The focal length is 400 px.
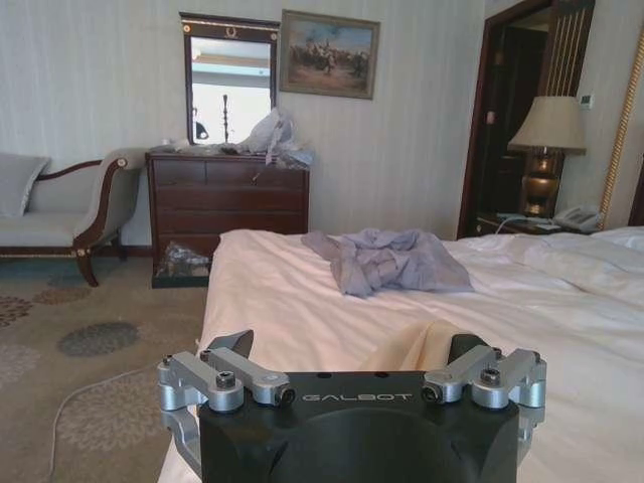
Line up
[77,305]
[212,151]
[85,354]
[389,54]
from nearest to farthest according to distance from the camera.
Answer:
1. [85,354]
2. [77,305]
3. [212,151]
4. [389,54]

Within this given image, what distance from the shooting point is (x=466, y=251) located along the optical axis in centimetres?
161.9

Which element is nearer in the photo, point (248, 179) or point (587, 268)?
point (587, 268)

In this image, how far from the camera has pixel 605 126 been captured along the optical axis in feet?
7.48

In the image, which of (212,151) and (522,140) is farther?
(212,151)

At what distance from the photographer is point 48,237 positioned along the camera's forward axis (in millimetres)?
2463

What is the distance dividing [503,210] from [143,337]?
308.5 centimetres

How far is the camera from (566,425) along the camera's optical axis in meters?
0.56

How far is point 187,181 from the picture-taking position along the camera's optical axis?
280.0 centimetres

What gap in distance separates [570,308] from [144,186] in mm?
3100

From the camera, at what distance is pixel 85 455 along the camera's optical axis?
1.24 metres

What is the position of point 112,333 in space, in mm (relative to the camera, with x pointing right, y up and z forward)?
(-1073, -440, 1995)

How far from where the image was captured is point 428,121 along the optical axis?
3.55 meters

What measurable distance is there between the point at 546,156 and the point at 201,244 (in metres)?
2.39

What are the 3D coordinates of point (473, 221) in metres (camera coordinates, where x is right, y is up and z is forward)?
(1.387, 0.230, 3.679)

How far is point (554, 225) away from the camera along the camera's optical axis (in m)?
2.17

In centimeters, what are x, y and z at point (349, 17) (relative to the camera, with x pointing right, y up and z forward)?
(20.7, 185.6, 319.1)

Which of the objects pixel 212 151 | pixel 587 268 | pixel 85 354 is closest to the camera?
pixel 587 268

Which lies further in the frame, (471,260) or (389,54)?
(389,54)

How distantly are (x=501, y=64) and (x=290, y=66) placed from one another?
181.2 centimetres

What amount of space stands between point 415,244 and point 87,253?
88.04 inches

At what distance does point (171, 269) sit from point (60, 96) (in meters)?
1.58

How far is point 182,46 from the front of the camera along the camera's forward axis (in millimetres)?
3006
